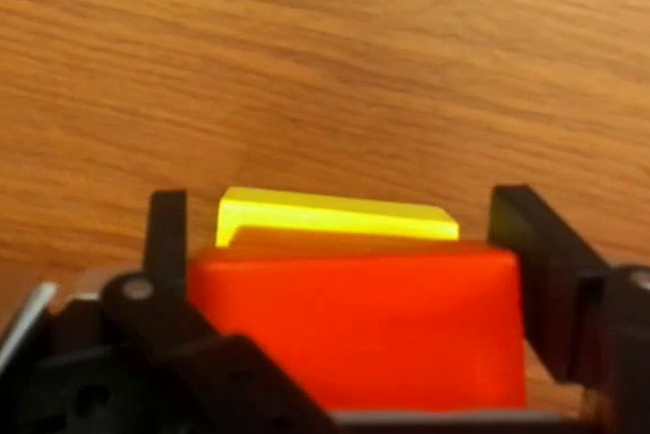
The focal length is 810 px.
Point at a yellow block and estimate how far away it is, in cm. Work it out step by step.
Location: (327, 213)
Edge pixels: (217, 216), (442, 210)
Size in the image = sqrt((442 - 217)^2 + (216 - 210)^2) = 225 px
Physical size ≈ 6.2 cm
Depth = focal length * physical size / size in the image = 810 * 6.2 / 225 = 22.3 cm
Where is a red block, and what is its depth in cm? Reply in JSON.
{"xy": [389, 331], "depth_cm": 14.7}
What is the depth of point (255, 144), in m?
0.24
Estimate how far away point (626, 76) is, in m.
0.22
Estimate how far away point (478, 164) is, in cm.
23.0
